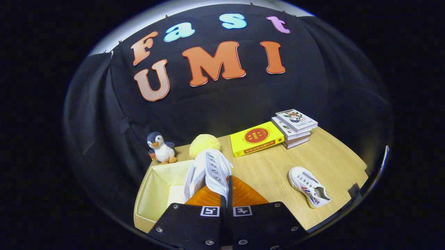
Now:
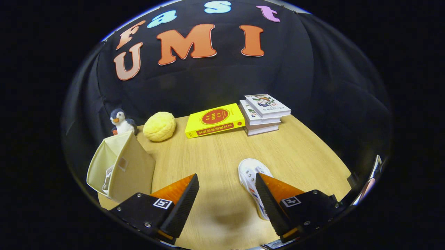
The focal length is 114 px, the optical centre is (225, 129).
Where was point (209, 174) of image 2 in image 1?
[265, 184]
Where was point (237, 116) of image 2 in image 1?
[277, 134]
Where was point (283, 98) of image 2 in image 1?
[305, 109]
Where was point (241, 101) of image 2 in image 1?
[273, 118]
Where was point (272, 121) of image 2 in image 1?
[304, 134]
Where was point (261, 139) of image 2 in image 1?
[298, 150]
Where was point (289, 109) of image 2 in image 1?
[316, 122]
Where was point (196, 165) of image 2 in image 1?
[251, 178]
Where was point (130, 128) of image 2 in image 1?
[170, 151]
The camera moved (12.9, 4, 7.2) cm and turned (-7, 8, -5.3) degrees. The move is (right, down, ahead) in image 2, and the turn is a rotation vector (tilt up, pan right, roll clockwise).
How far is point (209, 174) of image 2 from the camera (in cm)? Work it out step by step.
Same point in image 1: (265, 184)
Lens distortion: too large to triangulate
Depth by eye ≈ 32.8 cm
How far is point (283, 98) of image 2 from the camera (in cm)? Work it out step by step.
Same point in image 1: (305, 109)
Lens distortion: too large to triangulate
Depth by eye ≈ 75.9 cm
